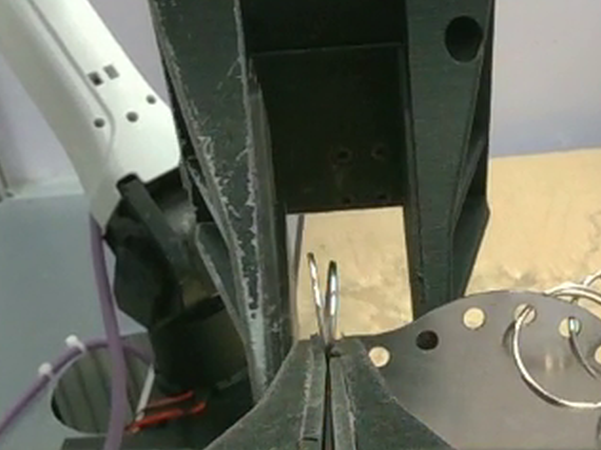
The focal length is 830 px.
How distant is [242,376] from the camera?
50.9 cm

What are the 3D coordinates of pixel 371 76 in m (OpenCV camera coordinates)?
(0.017, -0.036, 0.198)

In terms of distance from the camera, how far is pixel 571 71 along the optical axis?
70.7 centimetres

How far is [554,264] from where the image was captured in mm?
589

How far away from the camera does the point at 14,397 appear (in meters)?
0.547

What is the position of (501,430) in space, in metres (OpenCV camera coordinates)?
(0.036, 0.037, 0.148)

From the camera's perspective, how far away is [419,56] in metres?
0.167

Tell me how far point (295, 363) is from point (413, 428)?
0.032 meters

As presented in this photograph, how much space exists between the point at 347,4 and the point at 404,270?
1.435 ft

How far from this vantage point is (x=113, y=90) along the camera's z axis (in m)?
0.457

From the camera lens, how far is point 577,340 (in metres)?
0.153

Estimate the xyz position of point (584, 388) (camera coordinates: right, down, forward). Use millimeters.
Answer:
(52, 30, 149)

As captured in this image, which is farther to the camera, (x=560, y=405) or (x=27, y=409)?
(x=27, y=409)

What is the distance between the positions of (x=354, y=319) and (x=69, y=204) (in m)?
0.317

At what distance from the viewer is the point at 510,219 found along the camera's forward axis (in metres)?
0.645

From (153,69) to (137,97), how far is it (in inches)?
10.87

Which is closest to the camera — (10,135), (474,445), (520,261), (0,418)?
(474,445)

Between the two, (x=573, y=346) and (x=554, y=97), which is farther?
(x=554, y=97)

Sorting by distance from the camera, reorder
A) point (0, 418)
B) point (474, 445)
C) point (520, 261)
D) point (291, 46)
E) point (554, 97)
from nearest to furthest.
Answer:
point (474, 445) < point (291, 46) < point (0, 418) < point (520, 261) < point (554, 97)

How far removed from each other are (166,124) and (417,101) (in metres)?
0.314

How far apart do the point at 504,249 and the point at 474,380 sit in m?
0.477

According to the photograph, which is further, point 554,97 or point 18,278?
point 554,97

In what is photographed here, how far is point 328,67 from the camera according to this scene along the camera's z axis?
0.645ft
